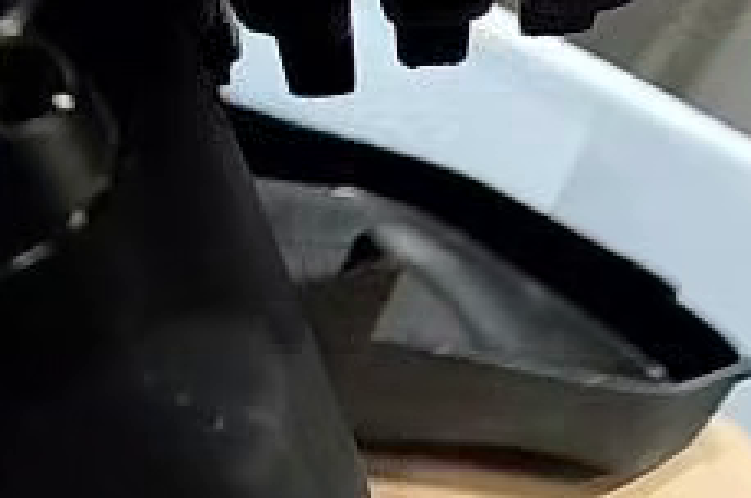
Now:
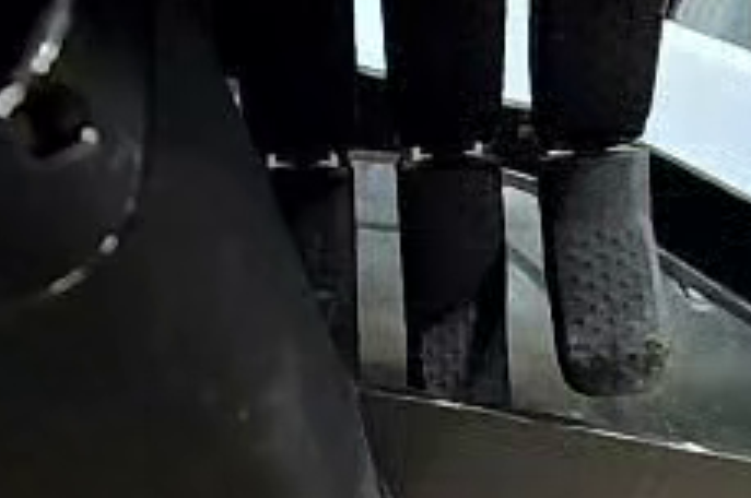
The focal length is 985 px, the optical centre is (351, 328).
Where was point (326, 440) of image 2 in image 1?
on the gripper
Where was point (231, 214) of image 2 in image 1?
on the gripper
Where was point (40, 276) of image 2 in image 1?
on the gripper
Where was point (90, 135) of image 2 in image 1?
on the gripper
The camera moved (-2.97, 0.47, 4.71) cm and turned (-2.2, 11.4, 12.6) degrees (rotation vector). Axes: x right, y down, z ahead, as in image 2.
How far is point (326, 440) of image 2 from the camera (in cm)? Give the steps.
Same point in image 1: it moves with the camera, so can't triangulate
Depth by eye ≈ 7.5 cm
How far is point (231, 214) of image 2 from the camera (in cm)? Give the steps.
Same point in image 1: it moves with the camera, so can't triangulate
Depth by eye ≈ 6.3 cm
